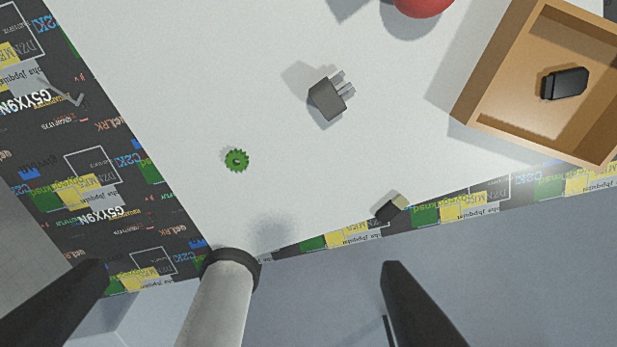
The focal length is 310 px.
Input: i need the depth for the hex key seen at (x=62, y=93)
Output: 36.4 centimeters
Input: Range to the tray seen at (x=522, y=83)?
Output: 35.8 centimeters
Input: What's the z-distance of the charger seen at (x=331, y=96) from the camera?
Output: 32.7 centimeters
